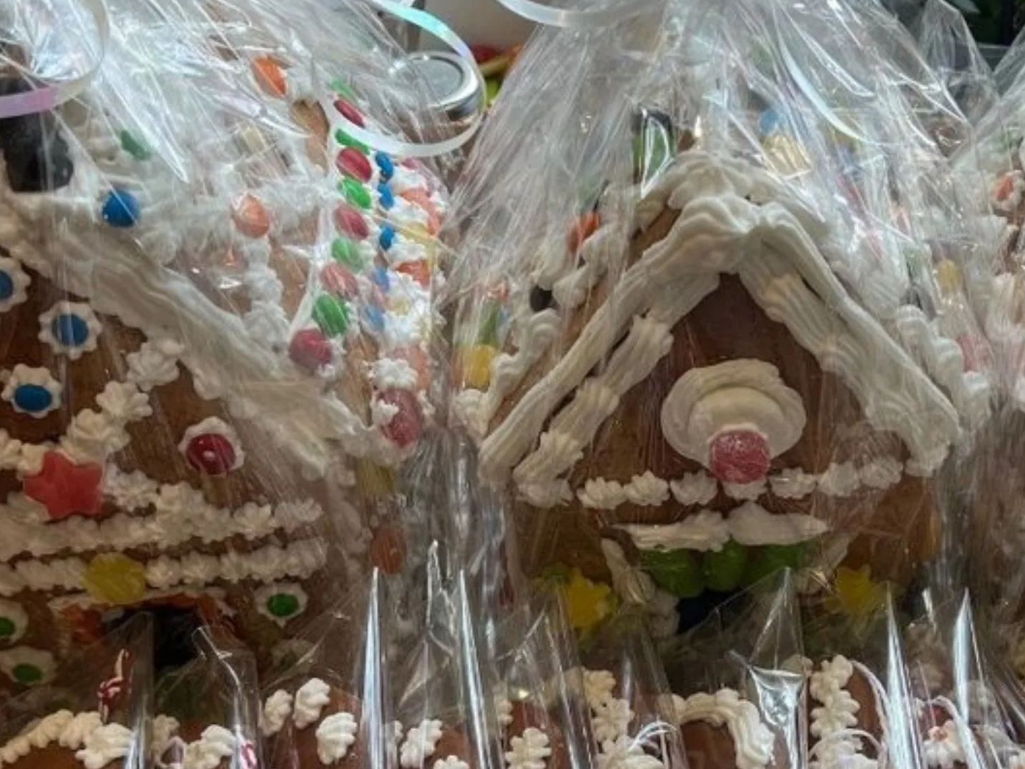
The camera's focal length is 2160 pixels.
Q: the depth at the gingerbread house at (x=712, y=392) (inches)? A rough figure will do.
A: Approximately 25 inches
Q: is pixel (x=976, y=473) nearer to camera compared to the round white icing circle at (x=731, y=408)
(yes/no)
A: No
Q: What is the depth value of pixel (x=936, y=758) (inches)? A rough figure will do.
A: Approximately 26 inches
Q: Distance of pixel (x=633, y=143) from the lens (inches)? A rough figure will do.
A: Approximately 25 inches
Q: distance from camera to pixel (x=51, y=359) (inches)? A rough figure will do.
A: Approximately 24 inches
